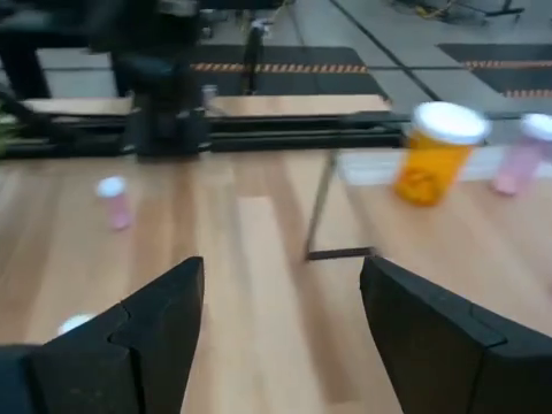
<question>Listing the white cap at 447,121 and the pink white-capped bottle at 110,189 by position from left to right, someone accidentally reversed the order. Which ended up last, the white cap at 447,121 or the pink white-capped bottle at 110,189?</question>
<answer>the pink white-capped bottle</answer>
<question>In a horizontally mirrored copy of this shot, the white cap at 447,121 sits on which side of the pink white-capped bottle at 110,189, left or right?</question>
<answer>left</answer>
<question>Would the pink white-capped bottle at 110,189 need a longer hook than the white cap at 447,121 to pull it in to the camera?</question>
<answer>yes</answer>
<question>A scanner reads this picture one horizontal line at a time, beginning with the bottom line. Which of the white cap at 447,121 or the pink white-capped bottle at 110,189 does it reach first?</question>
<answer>the pink white-capped bottle</answer>
